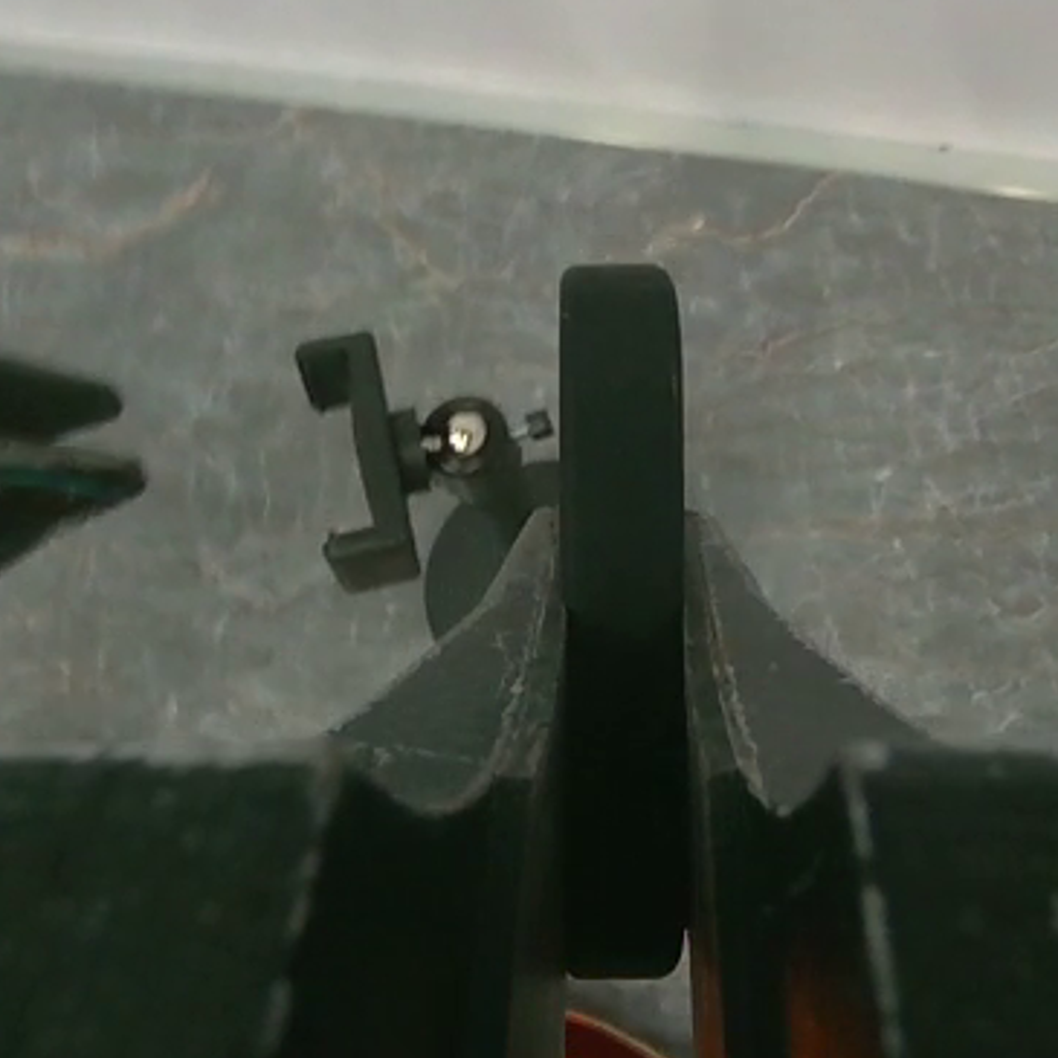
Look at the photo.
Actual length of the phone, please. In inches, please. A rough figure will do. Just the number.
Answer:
3
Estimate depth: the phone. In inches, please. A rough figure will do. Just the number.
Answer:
4
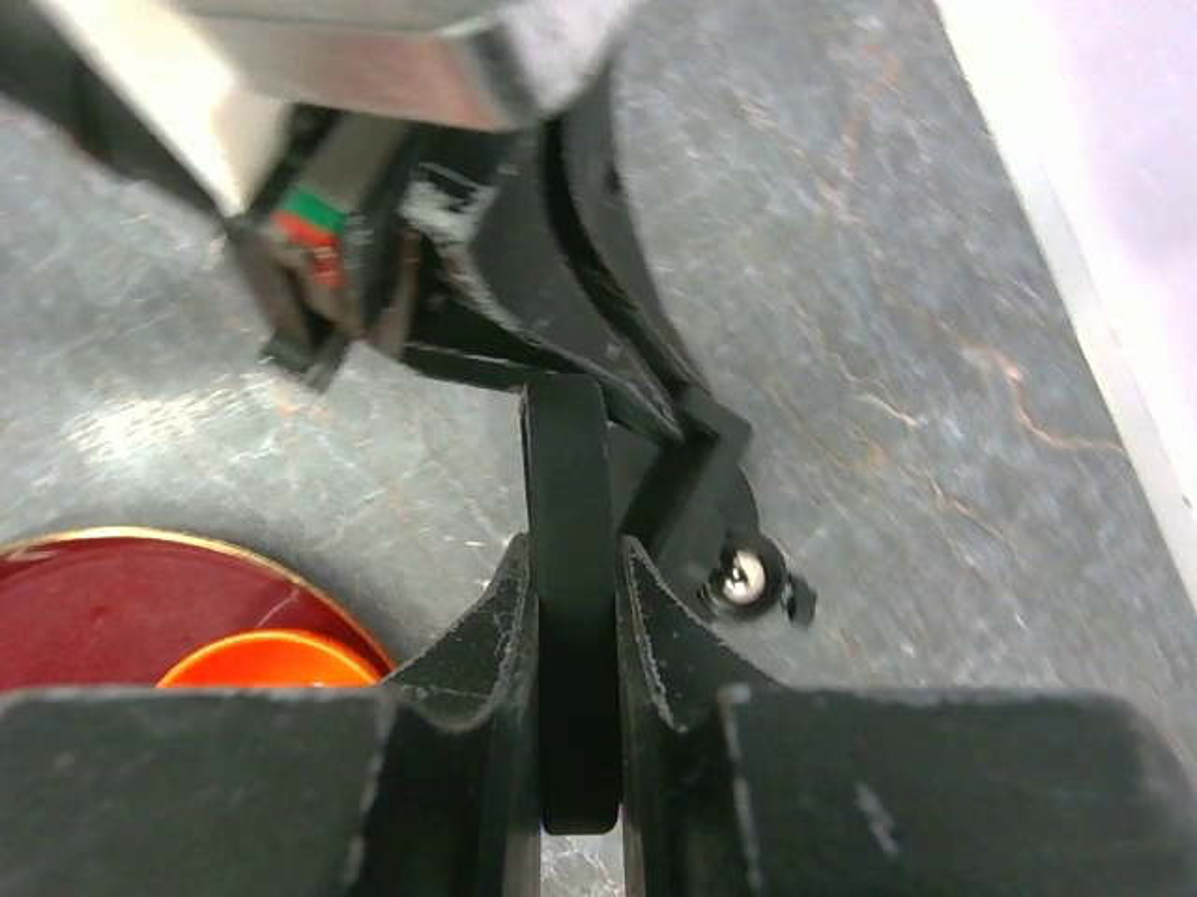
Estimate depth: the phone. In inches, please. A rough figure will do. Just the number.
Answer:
4
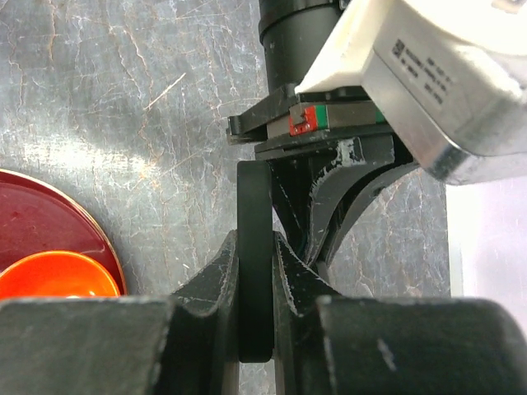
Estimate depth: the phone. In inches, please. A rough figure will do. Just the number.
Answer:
4
